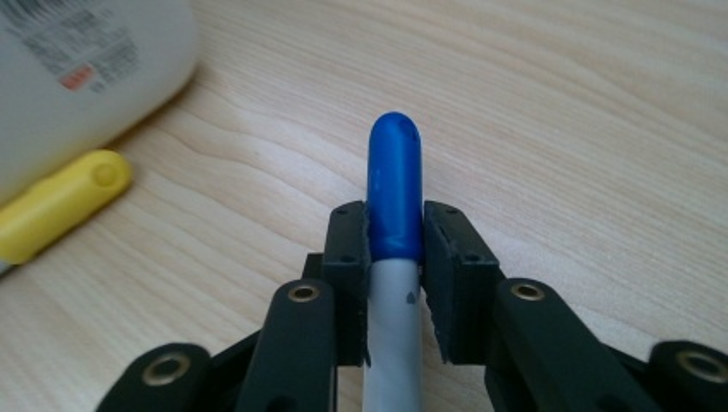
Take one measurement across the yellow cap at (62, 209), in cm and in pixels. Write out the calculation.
Physical size: about 1.9 cm
Endpoints: (41, 178), (74, 226)
Apparent size = sqrt((74 - 41)^2 + (226 - 178)^2) = 58 px
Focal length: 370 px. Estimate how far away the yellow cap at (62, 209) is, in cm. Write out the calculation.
Distance from the camera = focal length * physical size / apparent size = 370 * 1.9 / 58 = 12.1 cm
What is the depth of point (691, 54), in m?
0.167
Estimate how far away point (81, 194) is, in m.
0.126
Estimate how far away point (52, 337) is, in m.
0.117
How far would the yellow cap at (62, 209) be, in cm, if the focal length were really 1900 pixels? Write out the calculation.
Distance from the camera = focal length * physical size / apparent size = 1900 * 1.9 / 58 = 62.2 cm
